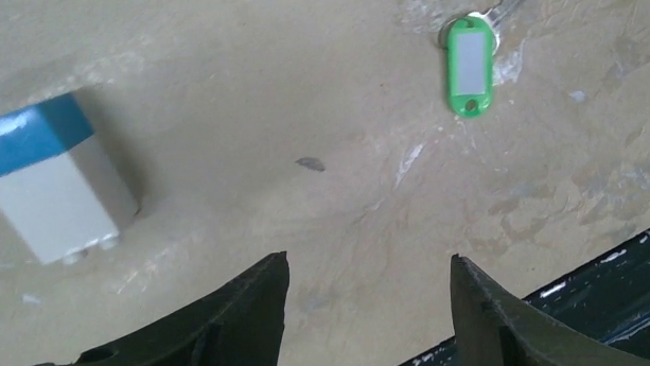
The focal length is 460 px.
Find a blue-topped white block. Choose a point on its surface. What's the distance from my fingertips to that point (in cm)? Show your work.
Where the fingertips would meet: pixel (368, 263), depth ~ 14.8 cm
Blue-topped white block: pixel (47, 184), depth ~ 17.2 cm
Forward = object depth - fingertip depth = 17.2 - 14.8 = 2.4 cm
Right of the fingertips ~ -12.4 cm
Down from the fingertips ~ -2.6 cm
Distance = sqrt(forward**2 + right**2 + down**2) = sqrt(2.4**2 + (-12.4)**2 + (-2.6)**2) = 12.9 cm
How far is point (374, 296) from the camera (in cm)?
26.3
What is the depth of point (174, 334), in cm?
8.2
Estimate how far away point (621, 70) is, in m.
0.255
